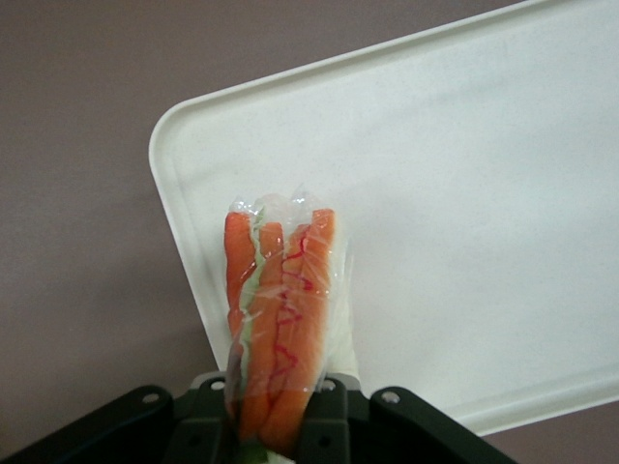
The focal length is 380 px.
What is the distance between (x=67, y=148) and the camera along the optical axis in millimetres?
241

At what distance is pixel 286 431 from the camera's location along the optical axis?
0.314 ft

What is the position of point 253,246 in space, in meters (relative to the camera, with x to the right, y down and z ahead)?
(-0.024, 0.004, 0.152)

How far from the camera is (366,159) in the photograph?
24.1 cm

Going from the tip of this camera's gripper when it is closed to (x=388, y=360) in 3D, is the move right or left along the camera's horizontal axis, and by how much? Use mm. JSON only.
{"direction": "right", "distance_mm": 65}

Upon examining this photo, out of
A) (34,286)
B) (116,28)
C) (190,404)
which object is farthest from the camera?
(34,286)

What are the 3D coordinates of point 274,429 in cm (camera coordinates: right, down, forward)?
(-1.0, 5.0, 9.7)

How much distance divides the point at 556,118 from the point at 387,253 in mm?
139

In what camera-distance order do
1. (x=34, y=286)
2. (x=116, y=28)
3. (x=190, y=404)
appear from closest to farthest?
(x=190, y=404) < (x=116, y=28) < (x=34, y=286)

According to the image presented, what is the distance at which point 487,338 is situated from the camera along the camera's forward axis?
0.26 metres

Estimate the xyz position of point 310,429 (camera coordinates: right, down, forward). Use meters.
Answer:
(0.000, 0.047, 0.090)

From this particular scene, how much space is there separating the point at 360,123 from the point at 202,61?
0.11 meters

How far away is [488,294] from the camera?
0.835ft

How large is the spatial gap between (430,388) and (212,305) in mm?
162

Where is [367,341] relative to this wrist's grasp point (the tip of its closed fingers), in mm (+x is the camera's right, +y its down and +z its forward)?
(50, 19, 94)

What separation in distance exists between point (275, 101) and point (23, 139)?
0.537 ft

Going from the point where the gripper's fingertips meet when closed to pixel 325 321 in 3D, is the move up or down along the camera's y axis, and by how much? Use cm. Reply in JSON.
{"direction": "up", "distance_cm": 2.6}

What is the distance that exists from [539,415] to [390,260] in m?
0.16

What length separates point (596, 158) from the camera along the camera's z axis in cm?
24.3

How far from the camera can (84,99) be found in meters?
0.24

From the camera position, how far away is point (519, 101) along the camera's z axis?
0.24 metres

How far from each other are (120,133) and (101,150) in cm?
1.7

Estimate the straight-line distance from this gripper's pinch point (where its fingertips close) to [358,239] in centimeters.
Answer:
10.7

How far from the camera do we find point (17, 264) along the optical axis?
0.25 metres

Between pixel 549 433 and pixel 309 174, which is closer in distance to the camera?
pixel 309 174

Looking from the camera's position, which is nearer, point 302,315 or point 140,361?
point 302,315

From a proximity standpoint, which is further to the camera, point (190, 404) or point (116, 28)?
point (116, 28)
